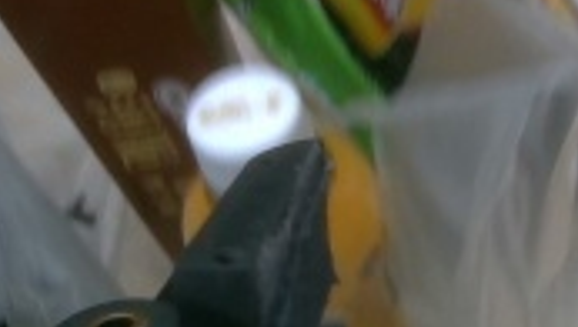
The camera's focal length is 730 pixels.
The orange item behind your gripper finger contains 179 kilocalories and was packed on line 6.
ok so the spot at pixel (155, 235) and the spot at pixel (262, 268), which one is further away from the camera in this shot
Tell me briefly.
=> That would be the spot at pixel (155, 235).
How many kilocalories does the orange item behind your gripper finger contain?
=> It contains 179 kilocalories.
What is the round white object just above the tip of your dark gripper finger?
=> A bottle cap
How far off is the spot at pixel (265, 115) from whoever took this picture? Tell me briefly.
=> About 18.5 cm from the camera.
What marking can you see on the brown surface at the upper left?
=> Blurry gold-coloured printing
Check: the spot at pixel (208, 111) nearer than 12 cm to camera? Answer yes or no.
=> no
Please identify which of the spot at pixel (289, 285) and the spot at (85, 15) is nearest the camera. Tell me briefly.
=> The spot at pixel (289, 285) is nearer.
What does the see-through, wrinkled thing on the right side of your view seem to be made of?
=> Clear plastic
